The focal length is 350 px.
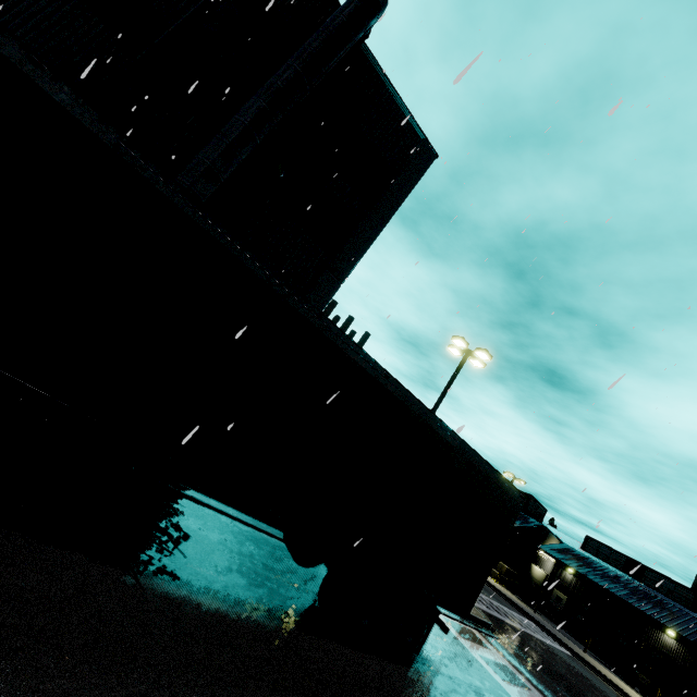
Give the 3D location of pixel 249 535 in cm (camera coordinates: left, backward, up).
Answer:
(209, -740, -397)

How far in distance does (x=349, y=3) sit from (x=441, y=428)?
13447 millimetres

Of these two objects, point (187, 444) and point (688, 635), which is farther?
point (688, 635)

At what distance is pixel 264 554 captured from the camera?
697cm

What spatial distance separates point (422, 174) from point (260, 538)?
48.7 feet

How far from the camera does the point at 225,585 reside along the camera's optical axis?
5188 mm

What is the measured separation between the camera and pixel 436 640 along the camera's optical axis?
8789mm

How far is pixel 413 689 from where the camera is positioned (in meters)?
5.89

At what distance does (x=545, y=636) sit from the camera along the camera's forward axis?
891 inches

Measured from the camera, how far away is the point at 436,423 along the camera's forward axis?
641 cm

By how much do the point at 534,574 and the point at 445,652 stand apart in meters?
42.9

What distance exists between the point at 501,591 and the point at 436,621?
26638mm

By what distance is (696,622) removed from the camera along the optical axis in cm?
3216

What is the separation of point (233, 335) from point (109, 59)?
959 centimetres

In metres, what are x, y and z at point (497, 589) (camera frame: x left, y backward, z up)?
(-12.02, -28.17, -19.50)

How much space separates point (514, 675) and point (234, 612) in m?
10.6

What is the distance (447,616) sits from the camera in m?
11.5

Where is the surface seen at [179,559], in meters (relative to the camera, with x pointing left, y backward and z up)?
(2.45, -5.04, -3.04)

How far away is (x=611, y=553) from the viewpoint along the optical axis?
4244cm
